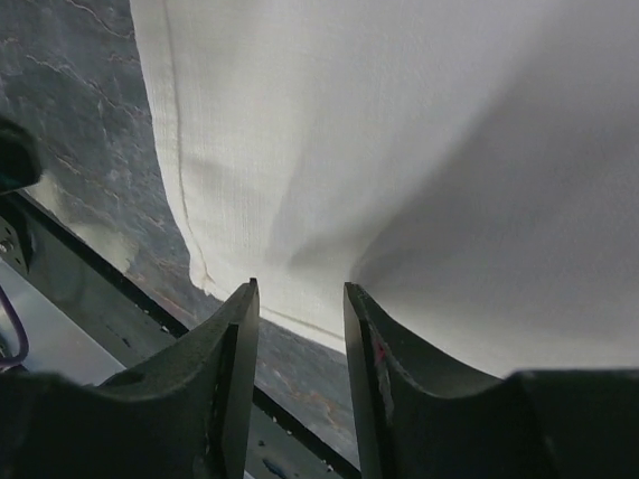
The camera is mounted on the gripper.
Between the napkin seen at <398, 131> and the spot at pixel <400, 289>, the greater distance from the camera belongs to the spot at pixel <400, 289>.
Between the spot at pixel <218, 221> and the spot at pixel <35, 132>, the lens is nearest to the spot at pixel <218, 221>.
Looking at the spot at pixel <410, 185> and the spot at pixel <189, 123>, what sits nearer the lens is the spot at pixel <410, 185>.
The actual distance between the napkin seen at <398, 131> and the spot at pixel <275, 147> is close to four centimetres.
